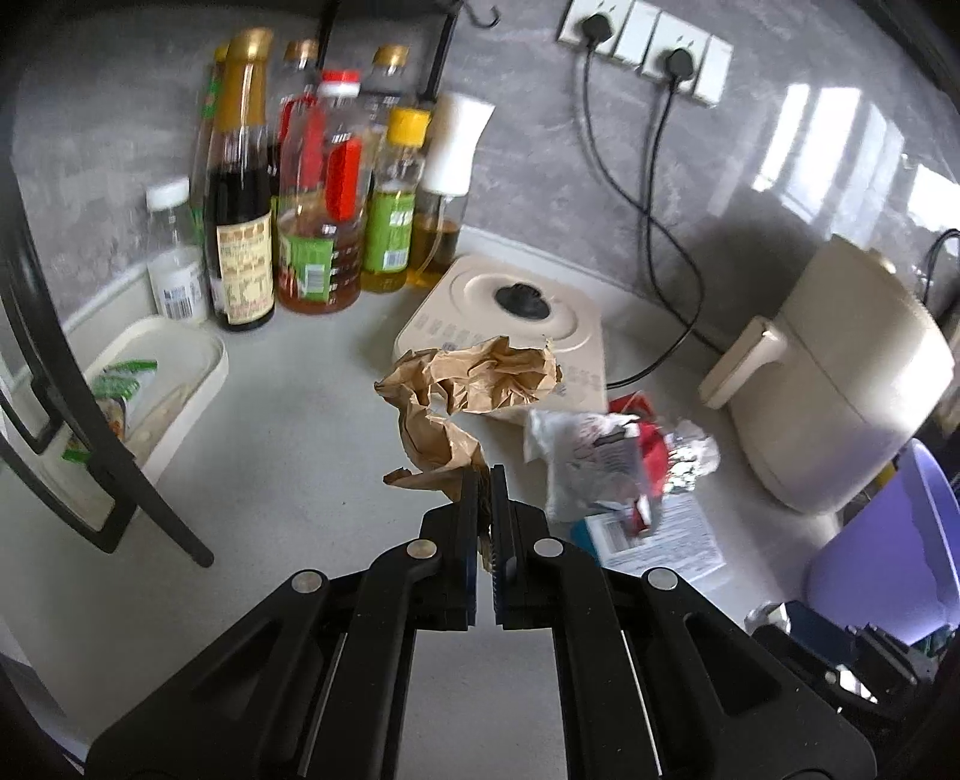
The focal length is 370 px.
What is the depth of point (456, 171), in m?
0.312
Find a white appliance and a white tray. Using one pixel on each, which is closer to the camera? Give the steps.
White appliance: pixel (481, 299), depth ≈ 34.5 cm
White tray: pixel (188, 353), depth ≈ 21.7 cm
Compare the depths: 21.7 < 34.5
Answer: white tray
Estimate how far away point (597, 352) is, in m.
0.328
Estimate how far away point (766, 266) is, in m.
0.340
